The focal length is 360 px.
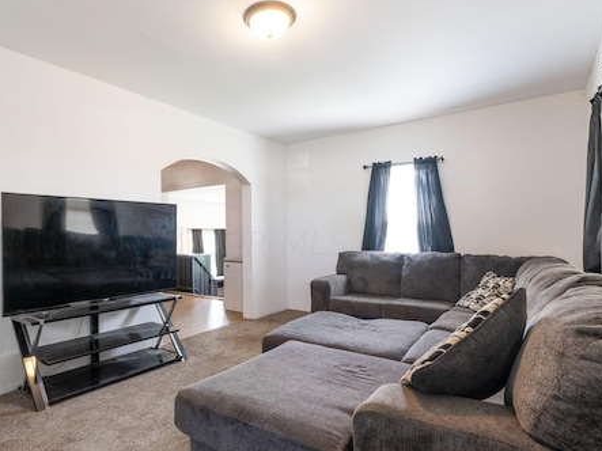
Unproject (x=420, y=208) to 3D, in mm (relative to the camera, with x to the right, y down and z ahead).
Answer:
(1403, -191, 4584)

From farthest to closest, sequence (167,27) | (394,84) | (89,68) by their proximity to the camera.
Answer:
(394,84) → (89,68) → (167,27)

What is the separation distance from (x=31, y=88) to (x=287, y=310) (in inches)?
160

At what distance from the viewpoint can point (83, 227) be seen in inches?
102

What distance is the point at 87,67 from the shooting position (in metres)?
2.82

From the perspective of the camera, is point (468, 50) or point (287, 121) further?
point (287, 121)

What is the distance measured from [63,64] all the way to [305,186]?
3362 mm

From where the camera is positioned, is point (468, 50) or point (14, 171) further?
point (468, 50)

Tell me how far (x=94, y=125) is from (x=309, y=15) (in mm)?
2034

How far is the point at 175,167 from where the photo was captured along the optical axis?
22.6 feet

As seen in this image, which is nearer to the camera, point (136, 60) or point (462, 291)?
point (136, 60)

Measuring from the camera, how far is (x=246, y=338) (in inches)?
152

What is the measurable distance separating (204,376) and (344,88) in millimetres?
2873

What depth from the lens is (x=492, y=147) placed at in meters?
4.30

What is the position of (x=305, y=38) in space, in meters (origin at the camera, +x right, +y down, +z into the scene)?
(0.01, -1.29, 2.60)

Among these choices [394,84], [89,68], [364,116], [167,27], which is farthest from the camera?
[364,116]

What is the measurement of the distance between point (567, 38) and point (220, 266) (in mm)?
7546

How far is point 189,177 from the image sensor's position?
22.3ft

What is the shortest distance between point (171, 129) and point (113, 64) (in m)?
0.99

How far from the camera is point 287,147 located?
5567mm

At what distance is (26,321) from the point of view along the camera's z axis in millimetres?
2262

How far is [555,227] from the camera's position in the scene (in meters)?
4.04

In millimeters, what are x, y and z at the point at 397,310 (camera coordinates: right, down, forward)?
(937, 861, 3725)
